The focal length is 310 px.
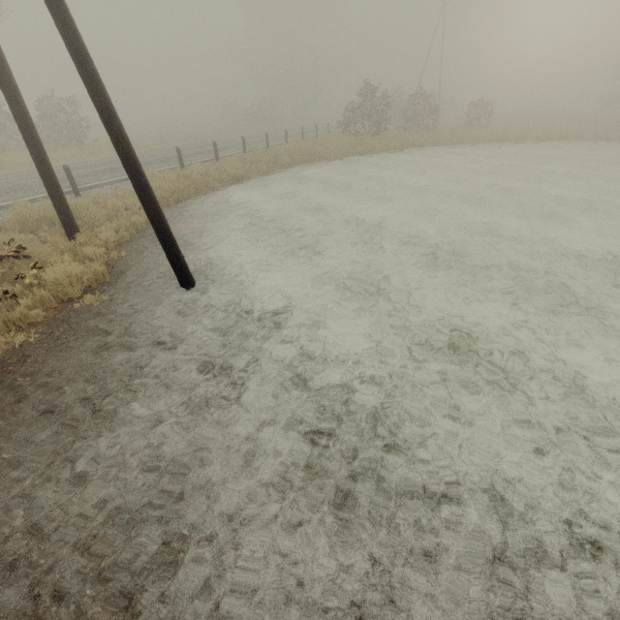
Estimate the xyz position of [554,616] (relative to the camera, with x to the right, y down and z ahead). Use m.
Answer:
(1.72, 2.15, 2.17)

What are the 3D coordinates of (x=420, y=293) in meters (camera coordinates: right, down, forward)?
(2.09, -0.32, 5.85)

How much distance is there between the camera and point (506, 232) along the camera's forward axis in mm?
8383

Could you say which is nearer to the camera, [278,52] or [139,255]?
[139,255]

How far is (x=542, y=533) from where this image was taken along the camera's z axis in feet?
8.52

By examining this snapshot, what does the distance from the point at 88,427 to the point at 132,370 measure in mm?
880

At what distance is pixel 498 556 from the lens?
2463 mm

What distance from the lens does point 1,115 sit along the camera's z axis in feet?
67.3

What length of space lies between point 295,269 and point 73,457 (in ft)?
15.5

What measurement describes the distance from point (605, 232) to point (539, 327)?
231 inches

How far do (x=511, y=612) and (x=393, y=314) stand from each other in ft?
12.2

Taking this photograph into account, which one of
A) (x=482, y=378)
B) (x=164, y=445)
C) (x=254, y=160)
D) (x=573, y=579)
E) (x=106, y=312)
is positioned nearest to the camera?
(x=573, y=579)

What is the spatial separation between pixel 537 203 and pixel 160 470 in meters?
12.9

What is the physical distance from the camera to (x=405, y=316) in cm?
522

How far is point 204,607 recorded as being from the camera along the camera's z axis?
7.25 feet

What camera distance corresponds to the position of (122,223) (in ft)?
27.4

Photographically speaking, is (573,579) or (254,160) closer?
(573,579)

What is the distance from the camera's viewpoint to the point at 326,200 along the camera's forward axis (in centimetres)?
1125

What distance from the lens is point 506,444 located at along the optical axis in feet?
10.7

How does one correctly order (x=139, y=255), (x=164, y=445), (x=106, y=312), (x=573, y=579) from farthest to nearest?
1. (x=139, y=255)
2. (x=106, y=312)
3. (x=164, y=445)
4. (x=573, y=579)

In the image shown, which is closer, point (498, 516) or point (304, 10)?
point (498, 516)
